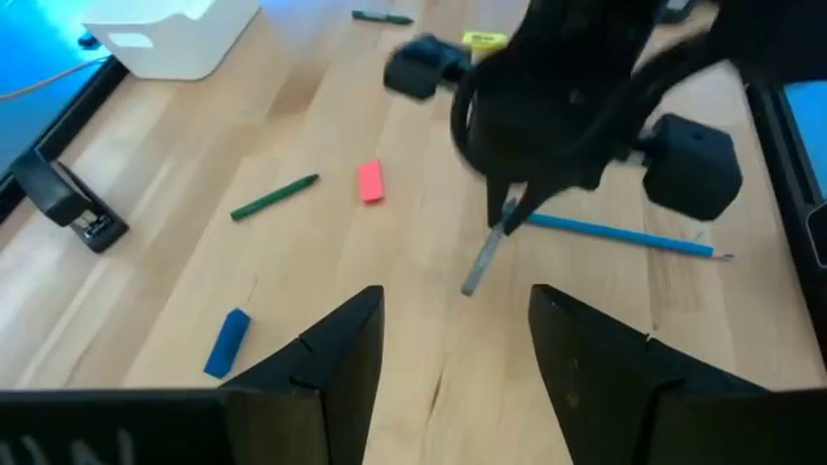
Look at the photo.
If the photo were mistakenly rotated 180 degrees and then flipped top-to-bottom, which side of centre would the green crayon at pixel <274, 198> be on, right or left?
right
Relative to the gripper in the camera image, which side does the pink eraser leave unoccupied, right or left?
right
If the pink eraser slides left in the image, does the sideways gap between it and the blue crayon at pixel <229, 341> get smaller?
yes
